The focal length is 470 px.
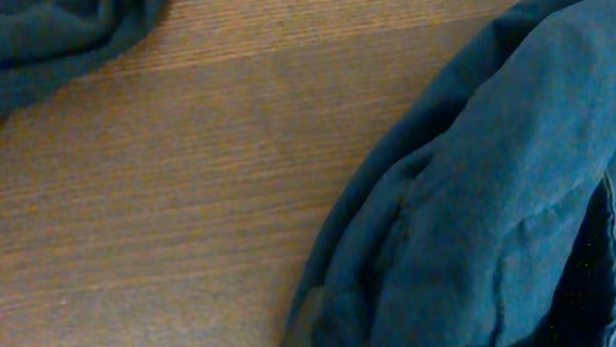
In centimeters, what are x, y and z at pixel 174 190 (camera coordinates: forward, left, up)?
(24.1, 6.5, -0.8)

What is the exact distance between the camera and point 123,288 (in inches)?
9.47

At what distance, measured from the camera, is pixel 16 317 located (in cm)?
24.2

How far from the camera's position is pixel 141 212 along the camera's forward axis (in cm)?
24.1

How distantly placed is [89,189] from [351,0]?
0.16m

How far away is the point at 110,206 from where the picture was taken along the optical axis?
0.24 metres

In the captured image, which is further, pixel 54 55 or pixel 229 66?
pixel 229 66

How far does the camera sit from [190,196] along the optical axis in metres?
0.24

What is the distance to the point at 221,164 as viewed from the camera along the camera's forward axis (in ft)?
0.79

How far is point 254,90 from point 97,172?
0.09 meters

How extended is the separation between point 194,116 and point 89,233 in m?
0.08

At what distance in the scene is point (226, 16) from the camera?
0.24m

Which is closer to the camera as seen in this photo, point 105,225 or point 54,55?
point 54,55

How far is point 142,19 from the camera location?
230 millimetres

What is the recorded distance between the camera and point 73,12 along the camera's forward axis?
21.5 centimetres

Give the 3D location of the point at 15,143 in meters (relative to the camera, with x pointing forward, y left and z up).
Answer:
(0.245, 0.143, 0.015)

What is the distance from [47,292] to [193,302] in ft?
0.23

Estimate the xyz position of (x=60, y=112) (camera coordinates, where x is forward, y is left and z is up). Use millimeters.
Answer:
(244, 122, 31)

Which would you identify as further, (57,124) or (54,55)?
(57,124)

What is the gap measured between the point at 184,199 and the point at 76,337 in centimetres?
8.2
